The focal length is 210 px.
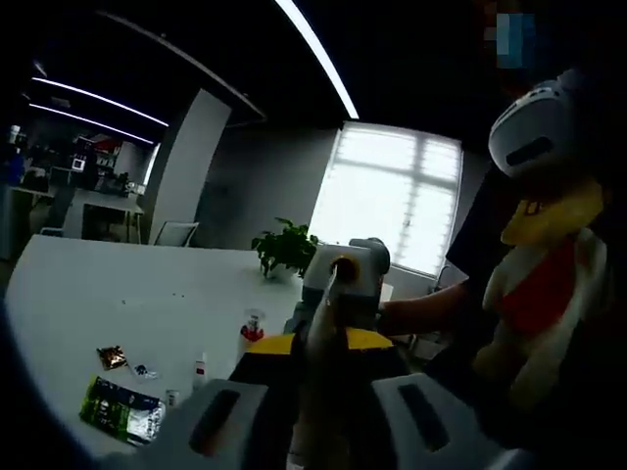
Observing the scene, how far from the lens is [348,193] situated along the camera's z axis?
8.702 feet

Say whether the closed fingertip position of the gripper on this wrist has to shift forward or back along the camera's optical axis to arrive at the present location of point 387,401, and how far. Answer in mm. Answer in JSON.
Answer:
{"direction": "back", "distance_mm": 80}

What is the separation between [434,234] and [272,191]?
2.305 m

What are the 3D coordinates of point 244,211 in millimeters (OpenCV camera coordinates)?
(-1158, -379, 3119)

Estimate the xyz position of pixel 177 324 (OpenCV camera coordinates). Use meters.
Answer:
(-0.378, 0.242, 0.426)

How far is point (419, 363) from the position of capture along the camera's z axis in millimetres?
1806

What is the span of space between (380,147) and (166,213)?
10.162 ft

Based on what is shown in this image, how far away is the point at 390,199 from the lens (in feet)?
8.050

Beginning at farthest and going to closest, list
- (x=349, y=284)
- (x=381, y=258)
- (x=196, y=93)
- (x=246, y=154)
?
(x=246, y=154) → (x=196, y=93) → (x=381, y=258) → (x=349, y=284)

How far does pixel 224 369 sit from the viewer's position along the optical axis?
350 mm

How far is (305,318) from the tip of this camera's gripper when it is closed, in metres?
0.059

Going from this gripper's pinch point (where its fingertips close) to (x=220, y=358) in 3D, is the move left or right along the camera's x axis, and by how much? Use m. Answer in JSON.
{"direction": "left", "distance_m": 0.222}

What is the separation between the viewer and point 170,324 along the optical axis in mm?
412

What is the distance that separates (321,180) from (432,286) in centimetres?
196.4

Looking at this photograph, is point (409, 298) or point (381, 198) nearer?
point (409, 298)

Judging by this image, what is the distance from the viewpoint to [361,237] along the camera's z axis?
2.546 metres

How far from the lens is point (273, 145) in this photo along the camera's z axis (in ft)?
10.135

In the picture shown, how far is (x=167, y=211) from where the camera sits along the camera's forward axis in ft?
7.543

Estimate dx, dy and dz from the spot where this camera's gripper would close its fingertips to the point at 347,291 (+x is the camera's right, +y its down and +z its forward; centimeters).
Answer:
(3.1, 0.3, 6.7)

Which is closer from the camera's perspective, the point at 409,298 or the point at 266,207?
the point at 409,298

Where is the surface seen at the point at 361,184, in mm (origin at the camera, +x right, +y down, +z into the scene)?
(565, -657, 2605)

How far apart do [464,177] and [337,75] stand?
1900mm

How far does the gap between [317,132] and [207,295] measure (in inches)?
111.50

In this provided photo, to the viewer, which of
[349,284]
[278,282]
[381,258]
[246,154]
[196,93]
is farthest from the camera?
[246,154]

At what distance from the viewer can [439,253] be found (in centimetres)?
218.0

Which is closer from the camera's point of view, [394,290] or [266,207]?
[394,290]

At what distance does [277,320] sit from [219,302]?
21.8 cm
